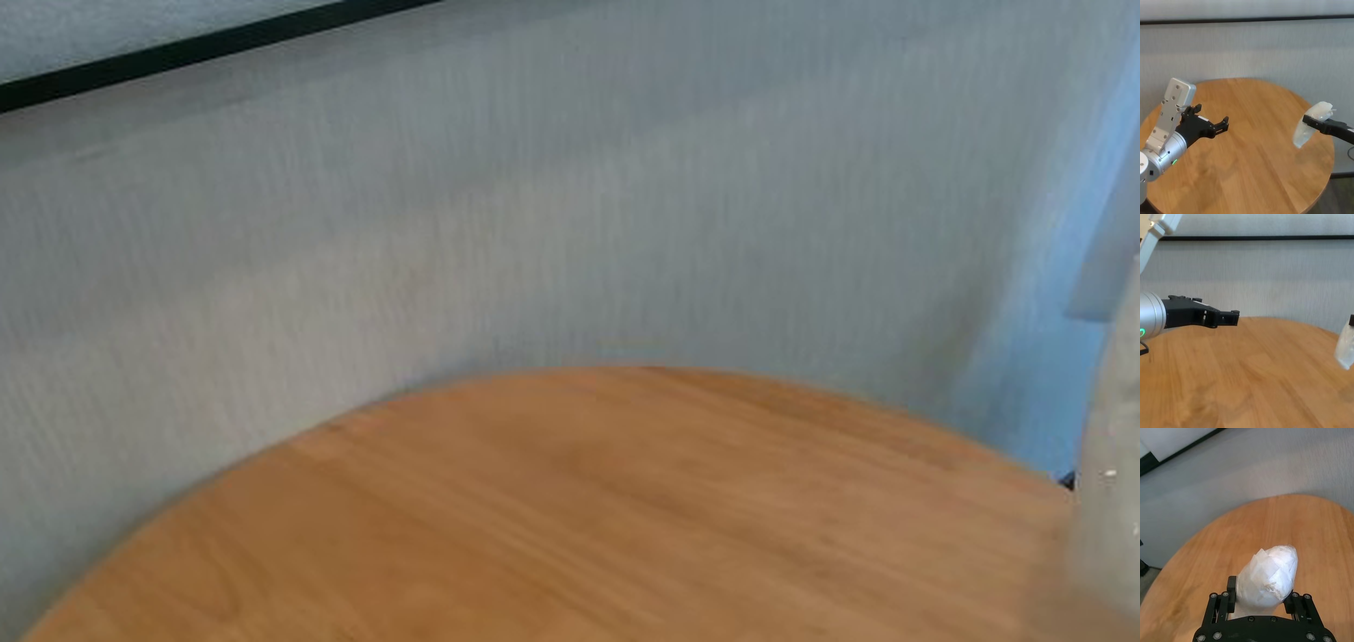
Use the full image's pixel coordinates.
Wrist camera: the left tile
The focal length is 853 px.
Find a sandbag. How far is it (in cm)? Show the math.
Pixel: (1135, 436)
Endpoints: (1127, 281), (1127, 608)
Size in pixels = 608 - 281 = 327 px
Actual size ≈ 10.9 cm
Distance = focal length × actual size / size in pixels = 853 × 10.9 / 327 = 28.4 cm
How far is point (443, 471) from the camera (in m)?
0.52
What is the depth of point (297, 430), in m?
0.57
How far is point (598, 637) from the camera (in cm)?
40.2
